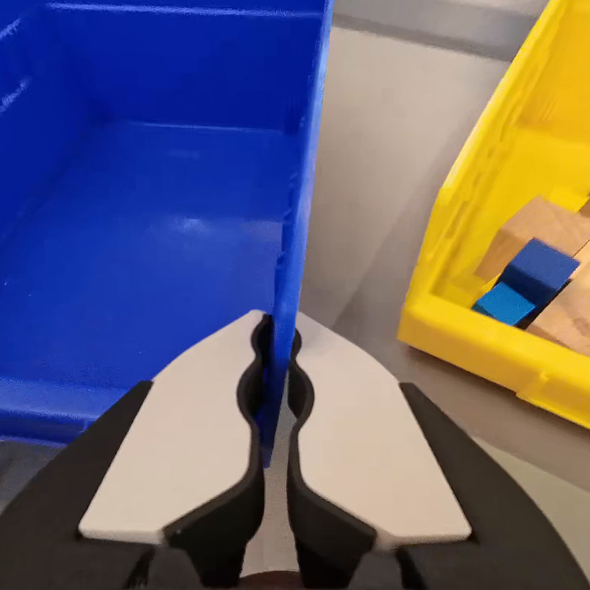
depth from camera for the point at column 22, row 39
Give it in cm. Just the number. 27.6
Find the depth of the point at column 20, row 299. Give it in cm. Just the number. 22.5
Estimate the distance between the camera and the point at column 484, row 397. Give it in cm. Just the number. 21.4
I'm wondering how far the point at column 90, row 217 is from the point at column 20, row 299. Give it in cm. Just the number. 7.4
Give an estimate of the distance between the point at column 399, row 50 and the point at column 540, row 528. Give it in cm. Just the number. 49.5
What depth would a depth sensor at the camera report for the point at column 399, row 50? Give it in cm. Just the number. 46.0
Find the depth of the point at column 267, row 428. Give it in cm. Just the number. 12.6
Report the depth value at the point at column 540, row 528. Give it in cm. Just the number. 6.2
